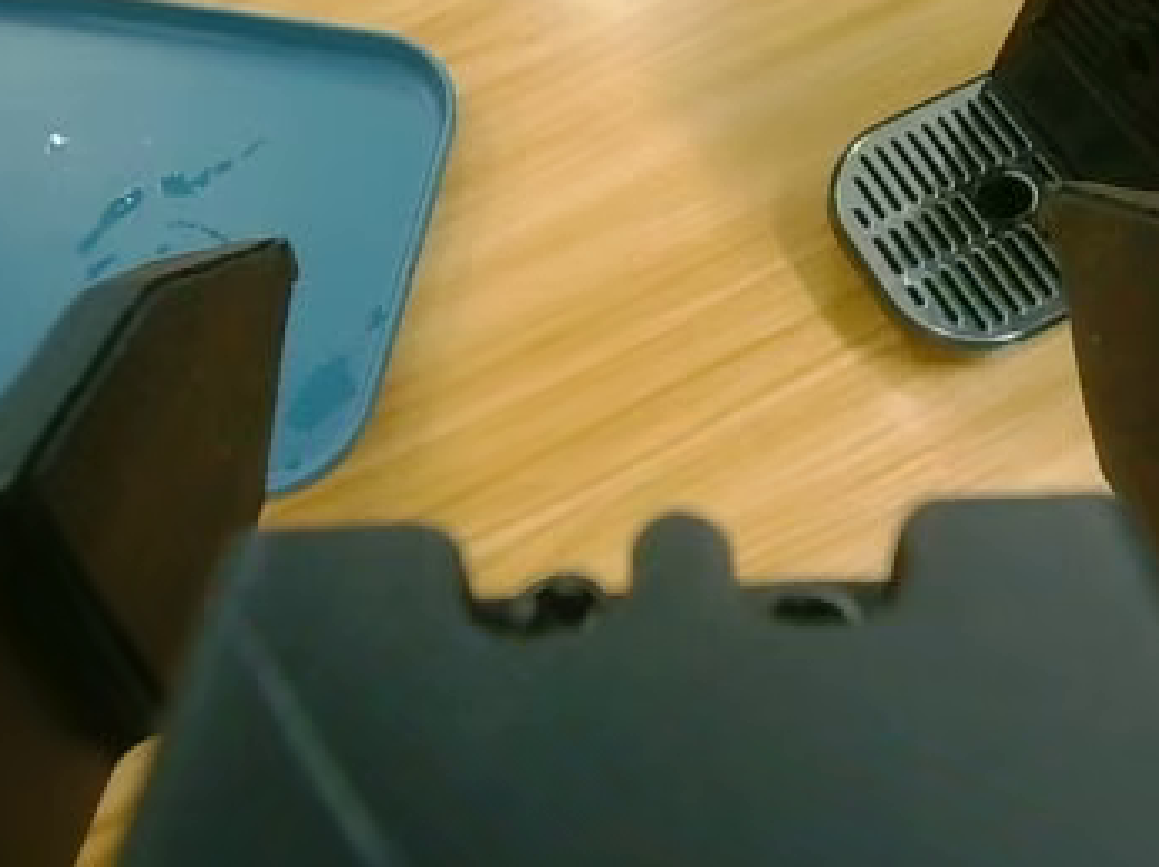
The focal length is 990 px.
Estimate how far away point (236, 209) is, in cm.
33.7
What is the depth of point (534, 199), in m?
0.341
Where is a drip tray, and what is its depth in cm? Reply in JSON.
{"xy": [942, 185], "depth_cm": 31.6}
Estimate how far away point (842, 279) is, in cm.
32.9
